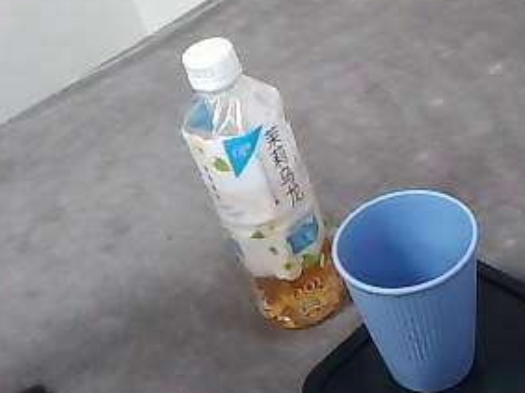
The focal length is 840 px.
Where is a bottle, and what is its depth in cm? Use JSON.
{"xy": [237, 131], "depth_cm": 47.2}
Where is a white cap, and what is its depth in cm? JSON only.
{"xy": [213, 66], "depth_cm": 46.3}
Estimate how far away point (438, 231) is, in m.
0.496
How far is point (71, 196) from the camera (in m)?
0.759
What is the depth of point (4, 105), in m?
1.432
